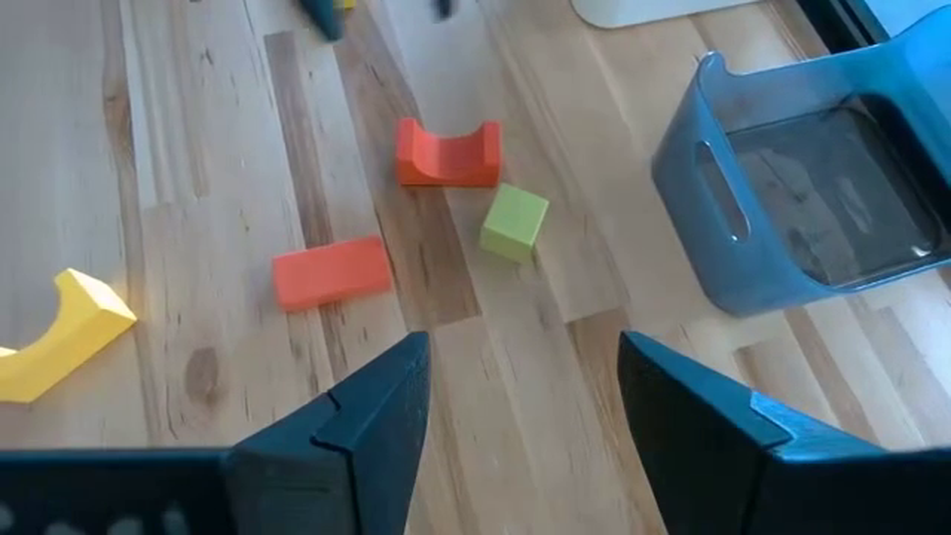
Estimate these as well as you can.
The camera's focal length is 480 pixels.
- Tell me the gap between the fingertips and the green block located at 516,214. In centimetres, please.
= 17.0
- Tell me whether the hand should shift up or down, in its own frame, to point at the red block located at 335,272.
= down
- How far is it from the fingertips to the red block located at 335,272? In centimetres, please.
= 18.1
